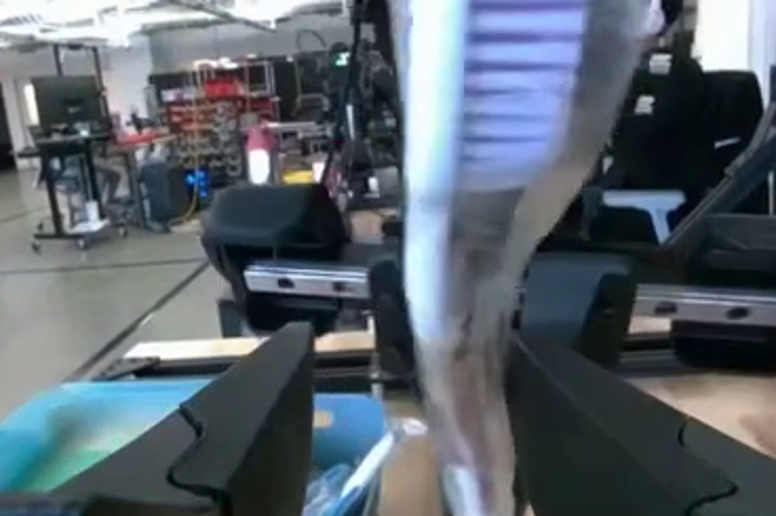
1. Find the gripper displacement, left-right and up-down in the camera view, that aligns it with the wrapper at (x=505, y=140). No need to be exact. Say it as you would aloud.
Right: six millimetres, up: forty-two millimetres
